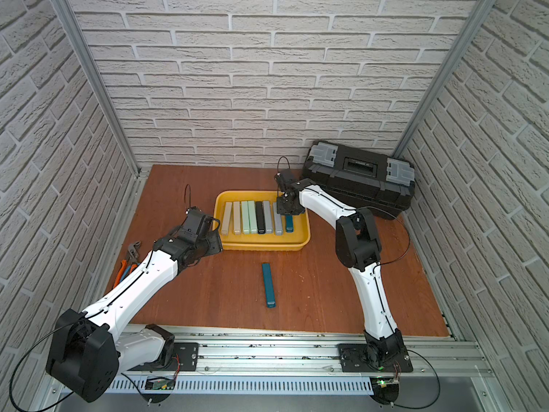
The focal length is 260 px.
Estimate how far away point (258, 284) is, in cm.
89.3
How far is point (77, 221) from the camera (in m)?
0.850
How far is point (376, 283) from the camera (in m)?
0.641
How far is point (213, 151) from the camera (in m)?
1.191
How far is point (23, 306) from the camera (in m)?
0.648
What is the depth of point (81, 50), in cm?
83.0
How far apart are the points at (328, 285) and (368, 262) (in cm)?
28.9
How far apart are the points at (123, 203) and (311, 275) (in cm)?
84.3
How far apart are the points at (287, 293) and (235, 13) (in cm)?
88.4
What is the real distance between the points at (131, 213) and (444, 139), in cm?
121.1
